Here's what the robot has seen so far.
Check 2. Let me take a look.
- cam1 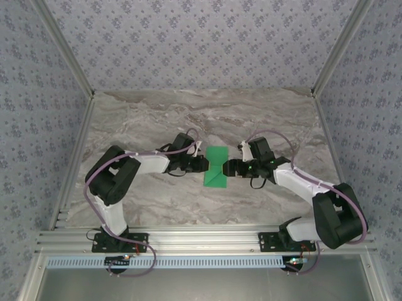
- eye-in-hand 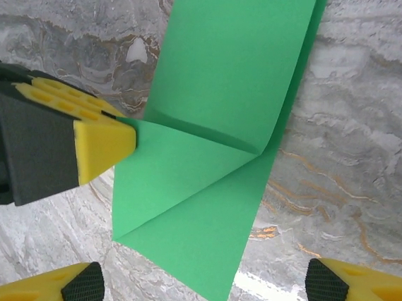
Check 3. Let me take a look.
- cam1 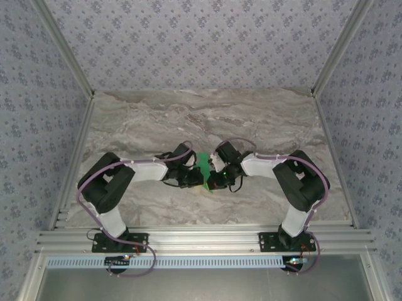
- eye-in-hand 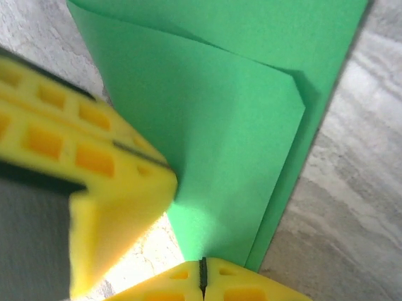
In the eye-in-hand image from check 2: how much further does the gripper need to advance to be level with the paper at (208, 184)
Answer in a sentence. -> That'd be 0.07 metres.
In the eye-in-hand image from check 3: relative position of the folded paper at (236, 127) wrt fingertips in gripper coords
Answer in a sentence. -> Shift 0.01 metres to the right, 0.05 metres up and 0.00 metres back.
